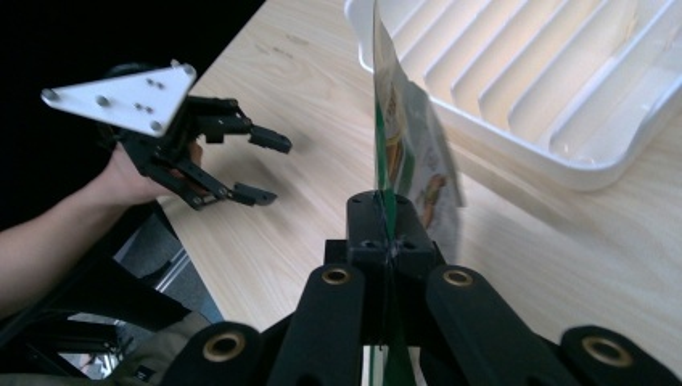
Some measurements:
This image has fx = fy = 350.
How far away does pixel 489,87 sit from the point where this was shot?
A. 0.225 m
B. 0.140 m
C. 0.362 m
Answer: A
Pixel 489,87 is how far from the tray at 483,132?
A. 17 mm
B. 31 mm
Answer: B
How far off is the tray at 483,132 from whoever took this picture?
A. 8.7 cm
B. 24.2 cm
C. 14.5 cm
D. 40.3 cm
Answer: B
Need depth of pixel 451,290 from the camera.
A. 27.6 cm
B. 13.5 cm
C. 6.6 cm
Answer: C
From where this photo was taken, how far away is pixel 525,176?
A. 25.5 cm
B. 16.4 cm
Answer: A
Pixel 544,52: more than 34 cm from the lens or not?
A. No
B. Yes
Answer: A
